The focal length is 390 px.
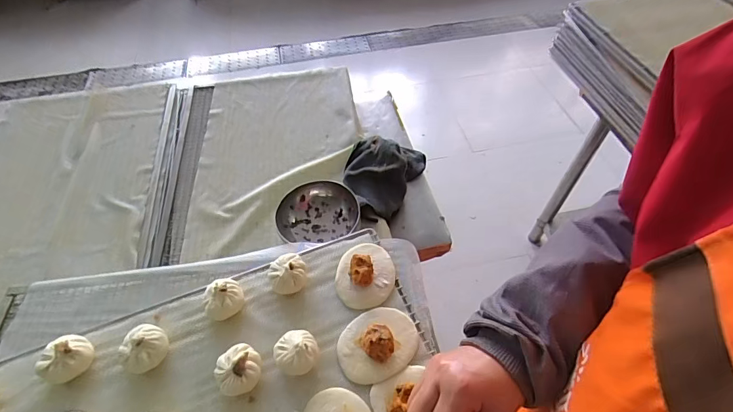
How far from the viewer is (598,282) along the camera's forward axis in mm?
350

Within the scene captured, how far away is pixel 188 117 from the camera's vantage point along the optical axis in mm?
926

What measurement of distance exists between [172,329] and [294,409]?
208 mm

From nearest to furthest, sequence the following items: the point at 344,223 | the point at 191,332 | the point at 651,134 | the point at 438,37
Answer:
the point at 651,134
the point at 191,332
the point at 344,223
the point at 438,37

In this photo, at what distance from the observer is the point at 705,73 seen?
229mm

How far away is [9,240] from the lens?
2.342ft

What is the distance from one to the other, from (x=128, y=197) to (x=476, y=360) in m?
0.741

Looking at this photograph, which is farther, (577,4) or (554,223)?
(554,223)

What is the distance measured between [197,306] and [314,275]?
170 mm

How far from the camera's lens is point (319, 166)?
0.822m

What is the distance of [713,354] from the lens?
19.7cm

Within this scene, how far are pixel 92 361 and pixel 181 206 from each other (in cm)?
32.7

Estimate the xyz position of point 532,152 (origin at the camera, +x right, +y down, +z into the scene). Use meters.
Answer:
(0.807, -0.258, 1.893)

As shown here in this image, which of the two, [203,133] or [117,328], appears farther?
[203,133]

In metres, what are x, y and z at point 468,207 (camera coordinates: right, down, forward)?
(0.459, 0.009, 1.745)

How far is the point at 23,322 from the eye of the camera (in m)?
0.551

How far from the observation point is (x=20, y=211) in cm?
75.2

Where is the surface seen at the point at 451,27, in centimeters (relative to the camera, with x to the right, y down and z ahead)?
(57.3, -119.9, 261.5)

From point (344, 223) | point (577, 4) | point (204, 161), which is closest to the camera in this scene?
point (344, 223)

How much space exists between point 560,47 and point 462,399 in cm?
101.6

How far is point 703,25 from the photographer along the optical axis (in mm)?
935

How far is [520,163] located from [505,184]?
0.140 m

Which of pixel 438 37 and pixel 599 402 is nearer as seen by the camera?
pixel 599 402
